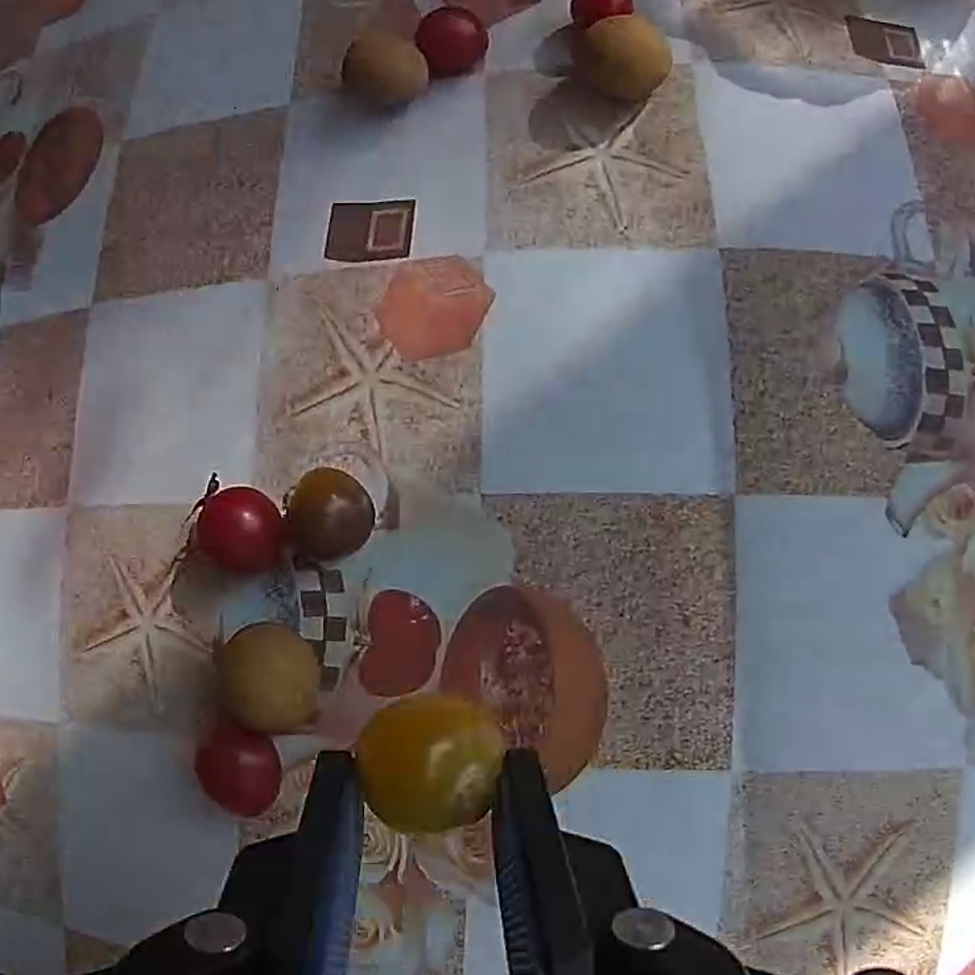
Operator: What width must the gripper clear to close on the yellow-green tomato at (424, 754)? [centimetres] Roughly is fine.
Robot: It measures about 2 centimetres.
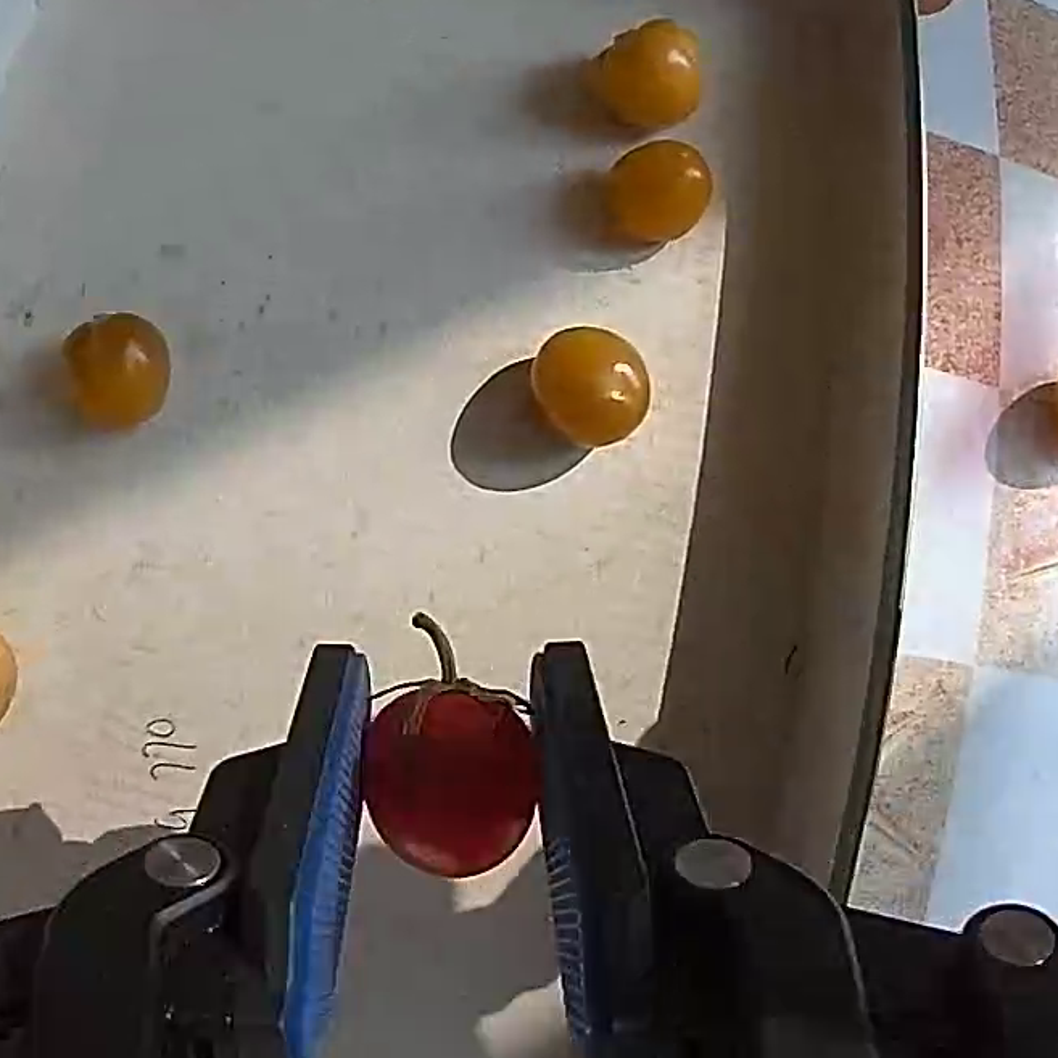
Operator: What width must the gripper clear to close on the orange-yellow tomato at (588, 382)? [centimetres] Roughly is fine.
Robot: It measures about 2 centimetres.
